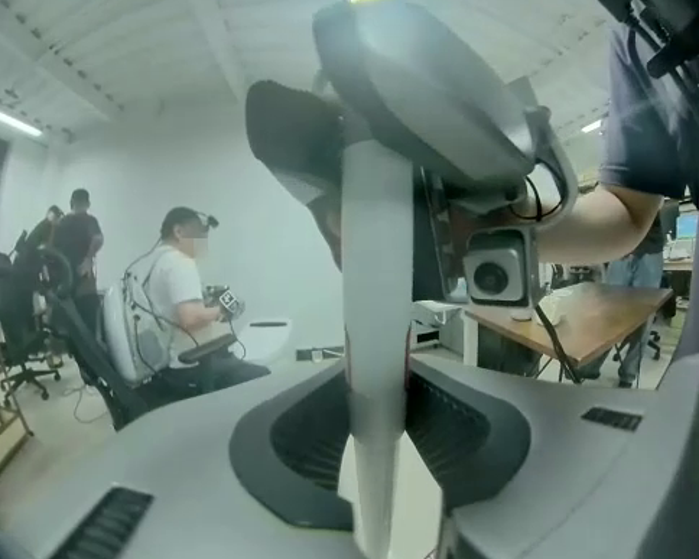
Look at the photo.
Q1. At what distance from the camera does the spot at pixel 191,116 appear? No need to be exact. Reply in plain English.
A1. About 1.8 meters from the camera.

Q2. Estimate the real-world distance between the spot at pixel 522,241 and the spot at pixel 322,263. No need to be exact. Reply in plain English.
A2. It comes to 2.0 meters.

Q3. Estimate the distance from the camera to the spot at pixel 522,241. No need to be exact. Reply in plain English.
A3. Depth: 0.1 meters.

